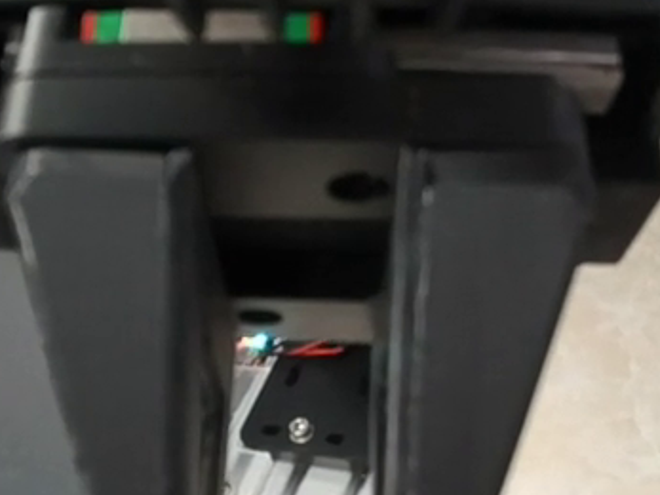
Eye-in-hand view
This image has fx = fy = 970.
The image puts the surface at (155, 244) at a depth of 10.7 cm.
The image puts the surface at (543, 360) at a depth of 10.6 cm.
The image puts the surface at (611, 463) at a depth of 39.6 cm.
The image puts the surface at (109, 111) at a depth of 11.1 cm.
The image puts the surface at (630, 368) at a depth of 43.1 cm.
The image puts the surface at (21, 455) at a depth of 50.4 cm.
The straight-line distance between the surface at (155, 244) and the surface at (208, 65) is 2.3 cm.
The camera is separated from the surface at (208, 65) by 11.4 cm.
